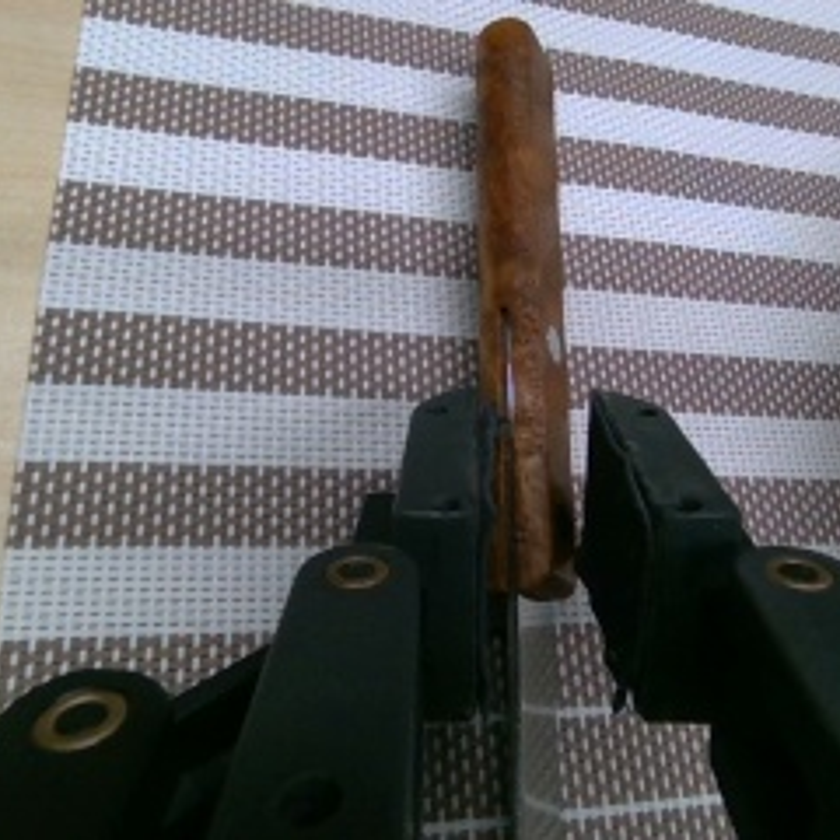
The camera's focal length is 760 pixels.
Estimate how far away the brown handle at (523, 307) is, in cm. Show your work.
Actual size ≈ 1.1 cm
Edges: (481, 309), (562, 306)
Size in the image = √((562 - 481)² + (309 - 306)²) = 81 px
Depth = focal length × actual size / size in the image = 760 × 1.1 / 81 = 10.3 cm
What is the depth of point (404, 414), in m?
0.116
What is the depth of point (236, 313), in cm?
11.5
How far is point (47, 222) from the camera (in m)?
0.113
